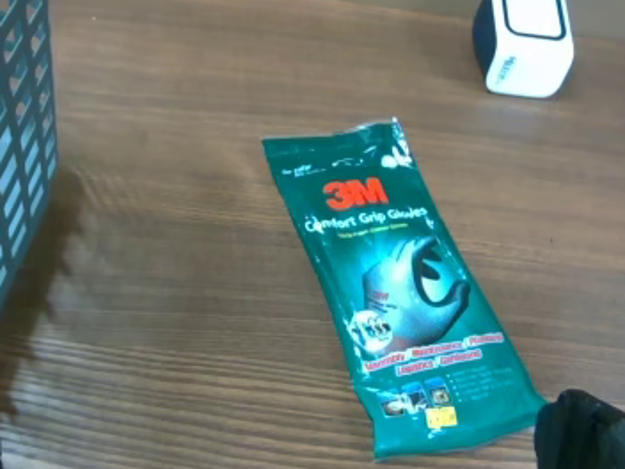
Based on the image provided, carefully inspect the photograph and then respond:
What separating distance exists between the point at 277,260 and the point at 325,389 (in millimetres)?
112

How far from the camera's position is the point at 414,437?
0.380 meters

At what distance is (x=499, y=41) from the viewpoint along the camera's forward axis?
61.8cm

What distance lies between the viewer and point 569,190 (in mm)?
580

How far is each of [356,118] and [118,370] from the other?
1.115 ft

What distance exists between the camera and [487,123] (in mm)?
621

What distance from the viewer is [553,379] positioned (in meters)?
0.449

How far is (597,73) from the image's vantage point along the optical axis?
0.714 meters

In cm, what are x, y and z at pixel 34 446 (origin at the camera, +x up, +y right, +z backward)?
(-13.1, -17.2, -34.9)

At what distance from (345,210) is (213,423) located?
0.204 meters

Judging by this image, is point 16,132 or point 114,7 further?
point 114,7

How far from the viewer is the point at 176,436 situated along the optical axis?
1.215ft

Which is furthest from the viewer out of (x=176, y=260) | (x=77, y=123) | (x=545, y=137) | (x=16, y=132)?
(x=545, y=137)

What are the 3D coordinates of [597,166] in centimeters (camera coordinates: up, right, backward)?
(7.1, 29.4, -61.0)

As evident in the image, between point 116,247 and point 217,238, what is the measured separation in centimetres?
8.0

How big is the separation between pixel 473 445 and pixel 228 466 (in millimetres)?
164

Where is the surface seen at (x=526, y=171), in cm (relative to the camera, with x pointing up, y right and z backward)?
(6.3, 21.2, -58.5)

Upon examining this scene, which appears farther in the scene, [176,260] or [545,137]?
[545,137]

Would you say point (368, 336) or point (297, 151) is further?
point (297, 151)

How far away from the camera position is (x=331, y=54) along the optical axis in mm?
645

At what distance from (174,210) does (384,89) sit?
278 mm

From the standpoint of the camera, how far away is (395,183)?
519 millimetres

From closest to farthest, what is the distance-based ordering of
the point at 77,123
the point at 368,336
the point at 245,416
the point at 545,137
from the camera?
the point at 245,416, the point at 368,336, the point at 77,123, the point at 545,137
